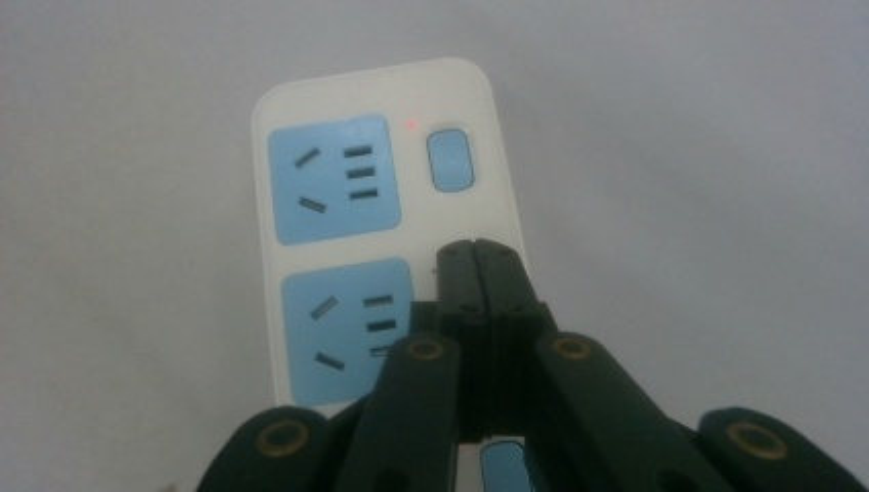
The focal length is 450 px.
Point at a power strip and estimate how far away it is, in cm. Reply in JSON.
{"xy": [382, 160], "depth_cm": 12.5}
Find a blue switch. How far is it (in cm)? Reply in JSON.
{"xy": [447, 140], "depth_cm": 12.6}
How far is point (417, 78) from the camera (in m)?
0.131
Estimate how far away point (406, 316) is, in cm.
11.6
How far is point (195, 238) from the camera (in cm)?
15.1
